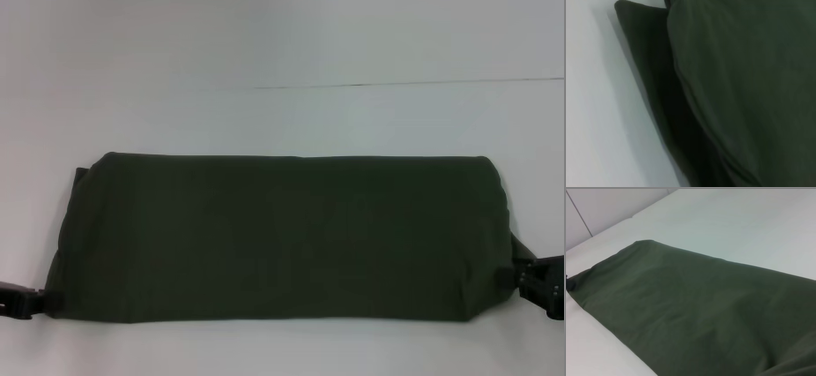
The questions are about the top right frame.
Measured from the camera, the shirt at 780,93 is 29 centimetres away.
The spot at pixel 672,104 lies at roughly 25 centimetres from the camera.
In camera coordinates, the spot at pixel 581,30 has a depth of 26 centimetres.
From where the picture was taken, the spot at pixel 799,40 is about 31 centimetres away.
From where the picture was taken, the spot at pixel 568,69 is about 24 centimetres away.
